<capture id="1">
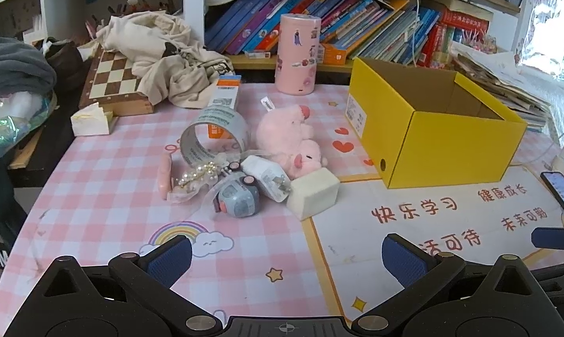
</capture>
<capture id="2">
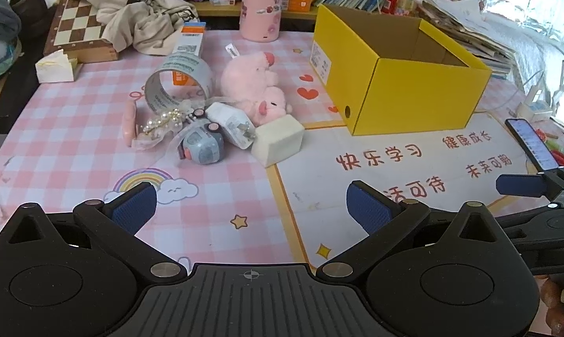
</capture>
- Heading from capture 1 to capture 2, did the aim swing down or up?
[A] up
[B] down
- B
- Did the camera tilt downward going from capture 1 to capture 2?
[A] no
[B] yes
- B
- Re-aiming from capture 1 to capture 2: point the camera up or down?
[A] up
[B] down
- B
